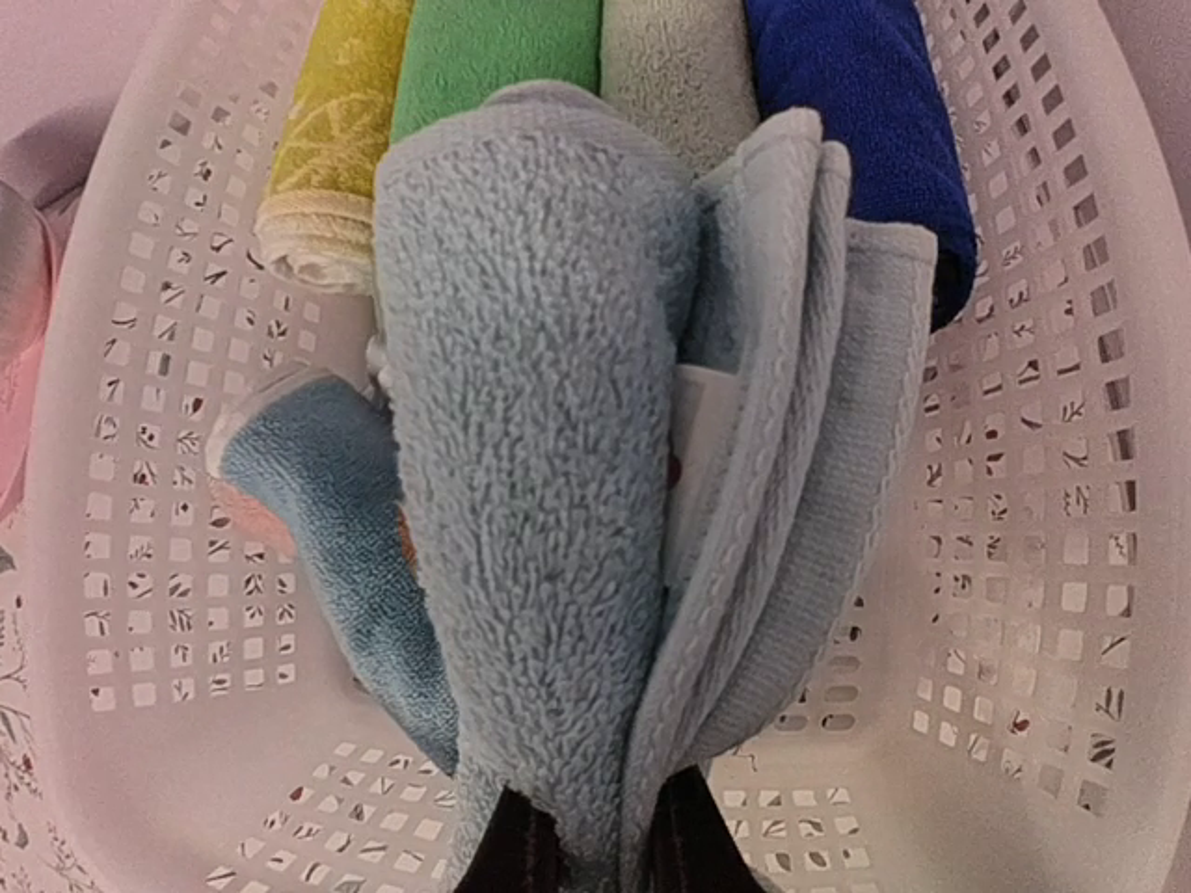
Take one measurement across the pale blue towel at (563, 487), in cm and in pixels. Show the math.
Physical size ≈ 3.2 cm
Edge pixels: (404, 480), (663, 492)
Size in the image = √((663 − 404)² + (492 − 480)²) = 259 px
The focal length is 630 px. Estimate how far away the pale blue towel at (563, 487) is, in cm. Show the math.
Distance = focal length × physical size / size in the image = 630 × 3.2 / 259 = 7.8 cm
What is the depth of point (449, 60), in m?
0.15
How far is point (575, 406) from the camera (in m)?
0.07
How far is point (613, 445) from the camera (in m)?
0.07
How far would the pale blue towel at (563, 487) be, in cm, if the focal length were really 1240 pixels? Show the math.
Distance = focal length × physical size / size in the image = 1240 × 3.2 / 259 = 15.3 cm
